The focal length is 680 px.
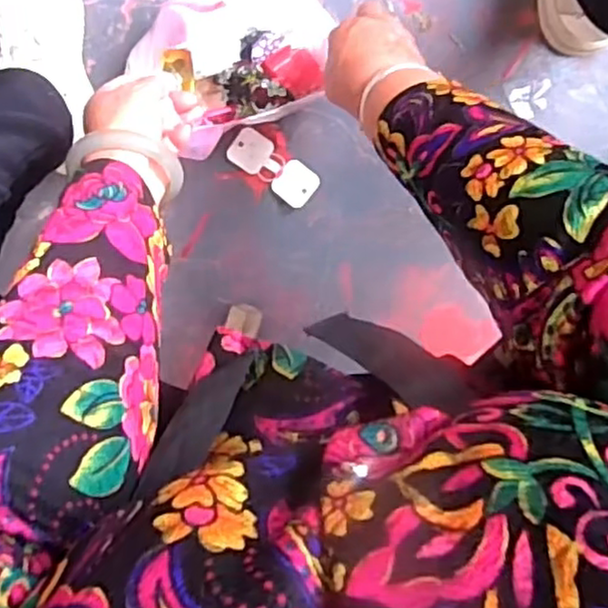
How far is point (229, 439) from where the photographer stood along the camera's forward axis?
0.37m

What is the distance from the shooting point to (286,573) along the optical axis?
215mm

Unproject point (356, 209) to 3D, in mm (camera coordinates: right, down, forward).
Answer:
(53, -106, 724)

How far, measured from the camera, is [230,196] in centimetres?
70.6

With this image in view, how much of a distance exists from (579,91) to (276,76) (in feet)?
1.02

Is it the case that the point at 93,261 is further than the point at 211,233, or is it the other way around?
the point at 211,233

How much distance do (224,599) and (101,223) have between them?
219 millimetres

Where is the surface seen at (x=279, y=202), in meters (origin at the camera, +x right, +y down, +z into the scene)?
(-0.027, -0.112, 0.713)

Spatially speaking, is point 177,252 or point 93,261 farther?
point 177,252

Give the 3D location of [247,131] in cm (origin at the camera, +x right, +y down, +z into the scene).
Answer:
(-5.9, -18.1, 67.6)

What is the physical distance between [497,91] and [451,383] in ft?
1.44

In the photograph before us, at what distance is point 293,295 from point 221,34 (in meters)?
0.30

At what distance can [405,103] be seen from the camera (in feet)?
1.40

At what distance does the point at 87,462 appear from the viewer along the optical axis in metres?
0.31

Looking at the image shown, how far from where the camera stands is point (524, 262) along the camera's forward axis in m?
0.34

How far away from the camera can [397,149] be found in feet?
1.39

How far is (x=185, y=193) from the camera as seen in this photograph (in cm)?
69.4

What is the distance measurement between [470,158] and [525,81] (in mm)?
372

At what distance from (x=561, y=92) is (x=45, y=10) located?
0.52 meters

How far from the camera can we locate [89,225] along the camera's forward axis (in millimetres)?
364
